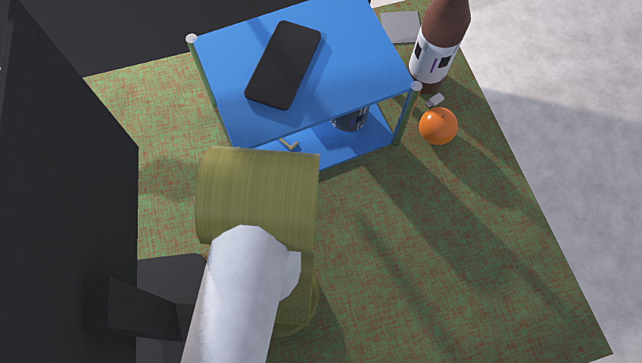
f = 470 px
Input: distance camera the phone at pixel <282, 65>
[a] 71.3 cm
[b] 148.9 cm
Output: a
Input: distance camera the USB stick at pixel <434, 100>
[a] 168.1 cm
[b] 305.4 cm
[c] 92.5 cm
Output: c
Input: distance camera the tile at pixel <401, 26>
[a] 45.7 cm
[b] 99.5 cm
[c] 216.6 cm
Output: b
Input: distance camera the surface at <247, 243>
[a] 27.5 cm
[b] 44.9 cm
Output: b
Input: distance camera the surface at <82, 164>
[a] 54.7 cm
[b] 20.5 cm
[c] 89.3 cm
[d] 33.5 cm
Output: a
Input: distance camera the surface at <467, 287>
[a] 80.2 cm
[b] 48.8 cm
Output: a
